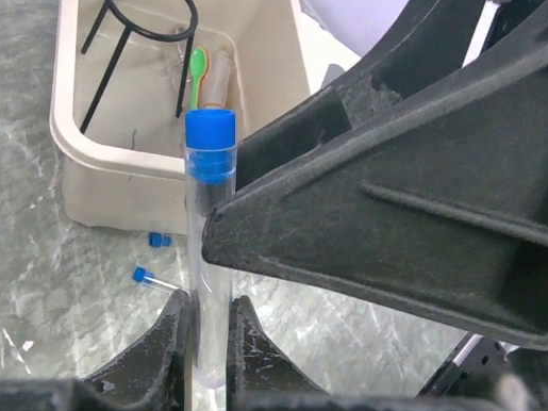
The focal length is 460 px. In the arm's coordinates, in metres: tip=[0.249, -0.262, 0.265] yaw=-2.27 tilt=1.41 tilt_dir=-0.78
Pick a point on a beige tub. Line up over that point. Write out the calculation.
Beige tub: at (104, 170)
Spot straight below the gripper: (217, 302)
Gap right in the image ≈ -0.030 m
Gap up in the image ≈ 0.137 m
Image right, in the arm's axes = (cos(yaw), sin(yaw)) = (cos(-2.27), sin(-2.27)) = (-0.644, -0.765)
Image up, in the arm's axes = (-sin(yaw), cos(yaw)) = (0.765, -0.644)
Move = gap right × image right + gap up × image up = -0.030 × (-0.644, -0.765) + 0.137 × (0.765, -0.644) = (0.124, -0.065) m
Target = tip + move = (0.249, -0.262) + (0.124, -0.065) = (0.373, -0.327) m
Length of the move = √(0.124² + (-0.065)²) = 0.140 m
Already lined up (within 0.02 m)? 0.140 ≥ 0.02, so no
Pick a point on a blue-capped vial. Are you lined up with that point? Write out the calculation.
Blue-capped vial: at (211, 170)
Spot straight below the gripper: (217, 302)
Gap right in the image ≈ -0.025 m
Gap up in the image ≈ 0.006 m
Image right, in the arm's axes = (cos(yaw), sin(yaw)) = (cos(-2.27), sin(-2.27)) = (-0.644, -0.765)
Image up, in the arm's axes = (-sin(yaw), cos(yaw)) = (0.765, -0.644)
Move = gap right × image right + gap up × image up = -0.025 × (-0.644, -0.765) + 0.006 × (0.765, -0.644) = (0.021, 0.015) m
Target = tip + move = (0.249, -0.262) + (0.021, 0.015) = (0.270, -0.247) m
Length of the move = √(0.021² + 0.015²) = 0.026 m
Lined up (within 0.02 m)? 0.026 ≥ 0.02, so no
